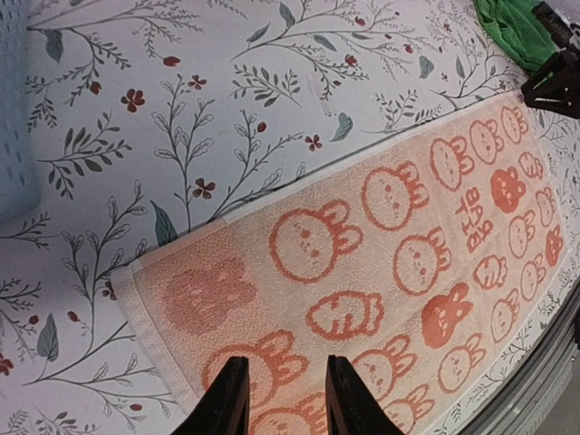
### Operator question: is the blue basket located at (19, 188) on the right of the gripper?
no

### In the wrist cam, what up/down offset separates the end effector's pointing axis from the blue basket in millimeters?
up by 45 mm

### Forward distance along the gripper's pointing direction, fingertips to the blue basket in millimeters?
58 mm

